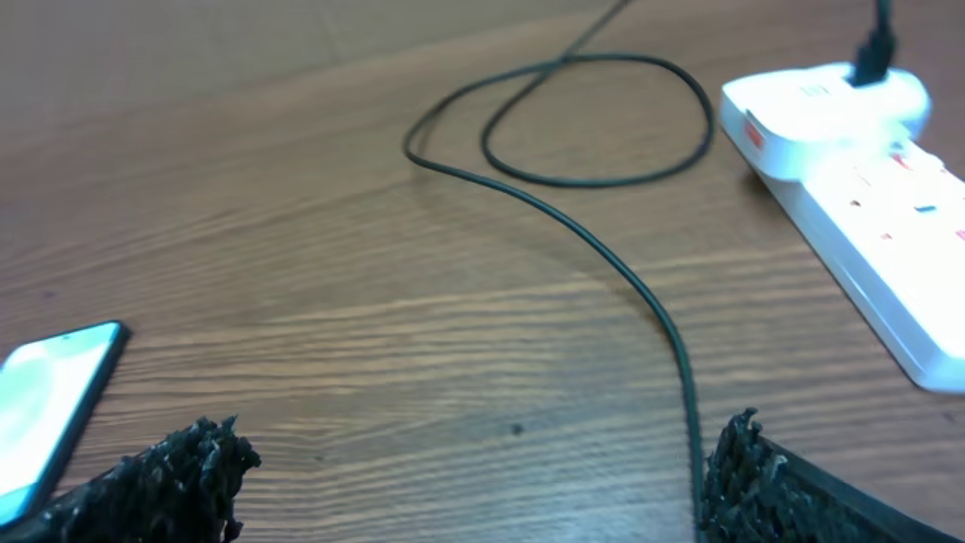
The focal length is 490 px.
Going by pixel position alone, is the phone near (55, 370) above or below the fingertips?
above
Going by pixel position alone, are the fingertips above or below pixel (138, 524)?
above
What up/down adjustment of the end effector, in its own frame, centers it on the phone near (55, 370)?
3.8 in down
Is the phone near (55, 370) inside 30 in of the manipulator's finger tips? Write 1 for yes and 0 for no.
1
